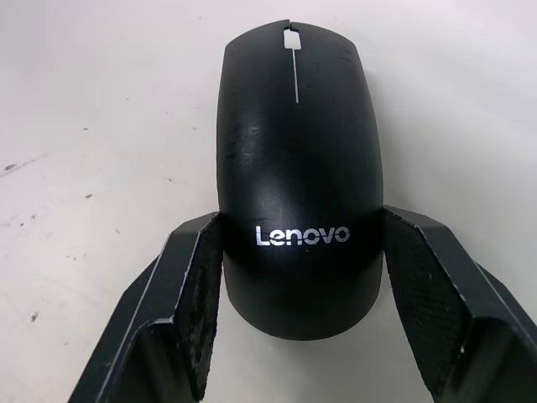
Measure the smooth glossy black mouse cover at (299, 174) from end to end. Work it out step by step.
Physical size ≈ 10.4 cm
Edges: (299, 23), (299, 339)
Apparent size = 339 - 23 = 316 px
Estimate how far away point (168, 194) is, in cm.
14.4
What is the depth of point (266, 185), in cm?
9.2
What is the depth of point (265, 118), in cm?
10.0
